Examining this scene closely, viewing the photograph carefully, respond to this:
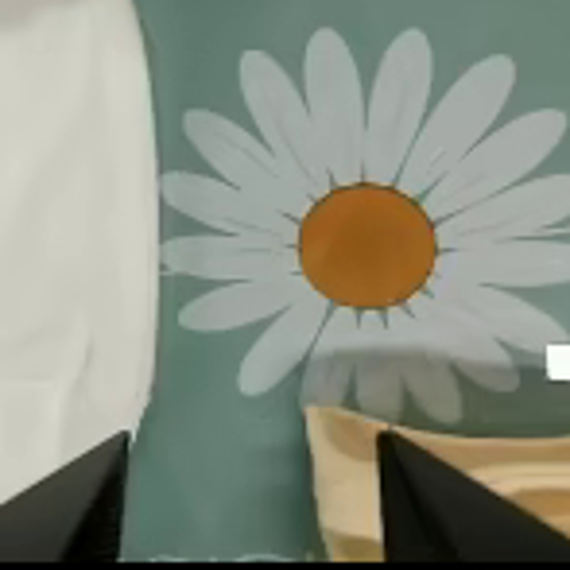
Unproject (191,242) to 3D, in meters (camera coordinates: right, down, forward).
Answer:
(-0.027, -0.012, 0.256)

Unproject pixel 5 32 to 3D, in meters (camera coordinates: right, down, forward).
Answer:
(-0.075, -0.068, 0.236)

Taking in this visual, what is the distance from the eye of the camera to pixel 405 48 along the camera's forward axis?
22.3 centimetres

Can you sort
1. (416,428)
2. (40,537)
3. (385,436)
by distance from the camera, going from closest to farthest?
(40,537)
(385,436)
(416,428)

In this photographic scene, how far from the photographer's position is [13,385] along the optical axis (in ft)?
0.948

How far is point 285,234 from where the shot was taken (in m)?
0.250

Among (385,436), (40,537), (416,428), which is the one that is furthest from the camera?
(416,428)

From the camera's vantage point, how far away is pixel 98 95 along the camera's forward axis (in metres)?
0.240

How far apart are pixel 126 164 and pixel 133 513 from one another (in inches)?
5.17

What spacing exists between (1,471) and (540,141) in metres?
0.208

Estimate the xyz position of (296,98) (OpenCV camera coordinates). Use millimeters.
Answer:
(3, -49, 233)

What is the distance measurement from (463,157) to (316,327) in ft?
0.216

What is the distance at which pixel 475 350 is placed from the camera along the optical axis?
0.256 metres

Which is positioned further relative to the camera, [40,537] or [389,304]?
[389,304]

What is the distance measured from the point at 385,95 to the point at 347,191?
0.028m

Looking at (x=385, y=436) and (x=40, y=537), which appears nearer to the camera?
(x=40, y=537)

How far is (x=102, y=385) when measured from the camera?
285 millimetres

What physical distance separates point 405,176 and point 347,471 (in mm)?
88

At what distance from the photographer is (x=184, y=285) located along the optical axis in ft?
0.863

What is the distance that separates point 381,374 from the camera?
0.265m

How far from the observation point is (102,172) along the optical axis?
250 mm

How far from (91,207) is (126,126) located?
27mm
